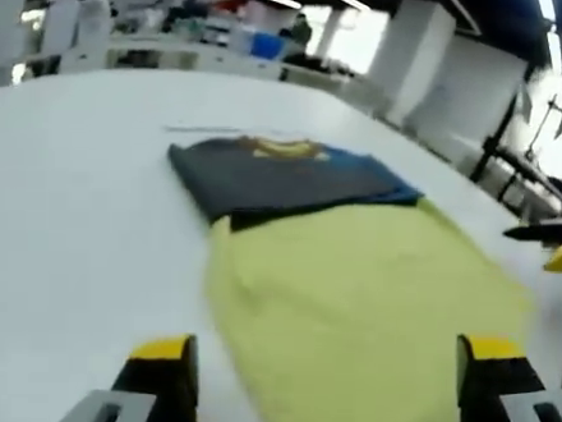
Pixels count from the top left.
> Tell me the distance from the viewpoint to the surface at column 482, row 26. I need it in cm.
278.0
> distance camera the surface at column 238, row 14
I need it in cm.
509.2
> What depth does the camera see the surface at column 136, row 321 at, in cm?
13.7
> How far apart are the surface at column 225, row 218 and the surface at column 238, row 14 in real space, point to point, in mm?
6761
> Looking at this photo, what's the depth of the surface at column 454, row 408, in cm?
11.8
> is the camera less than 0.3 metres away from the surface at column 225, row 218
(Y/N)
Y
